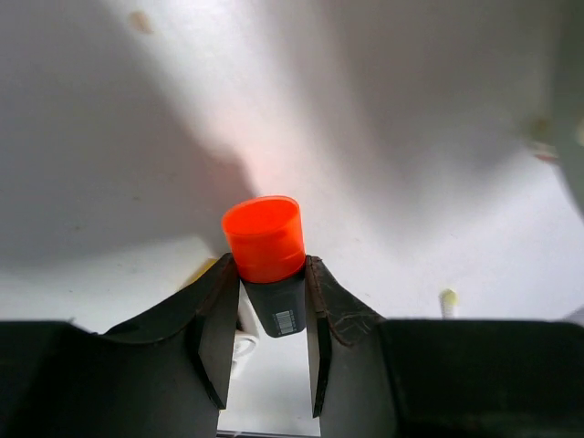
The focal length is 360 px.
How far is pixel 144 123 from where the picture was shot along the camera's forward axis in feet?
0.39

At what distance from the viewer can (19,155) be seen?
4.40 inches

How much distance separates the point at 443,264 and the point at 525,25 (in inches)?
7.39

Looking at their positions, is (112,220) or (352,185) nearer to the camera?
(112,220)

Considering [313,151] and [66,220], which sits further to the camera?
[313,151]

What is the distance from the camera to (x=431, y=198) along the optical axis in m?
0.22

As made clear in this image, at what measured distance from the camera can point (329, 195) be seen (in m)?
0.18

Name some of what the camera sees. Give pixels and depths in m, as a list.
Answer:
- orange cap (265, 239): 0.122 m

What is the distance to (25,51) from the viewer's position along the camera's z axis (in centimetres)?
9.4

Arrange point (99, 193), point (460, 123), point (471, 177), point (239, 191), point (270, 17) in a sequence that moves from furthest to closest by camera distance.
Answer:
point (471, 177), point (460, 123), point (239, 191), point (99, 193), point (270, 17)

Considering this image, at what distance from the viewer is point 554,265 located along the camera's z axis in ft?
1.40

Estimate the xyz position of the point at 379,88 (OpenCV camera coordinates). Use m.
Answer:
(0.039, -0.055, 0.146)

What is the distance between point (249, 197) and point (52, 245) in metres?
0.08

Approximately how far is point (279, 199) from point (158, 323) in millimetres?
72

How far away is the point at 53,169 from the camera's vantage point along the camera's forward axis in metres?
0.12

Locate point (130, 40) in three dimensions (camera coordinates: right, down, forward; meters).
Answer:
(-0.044, -0.052, 0.102)

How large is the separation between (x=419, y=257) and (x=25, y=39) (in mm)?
255

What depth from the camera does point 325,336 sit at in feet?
0.25
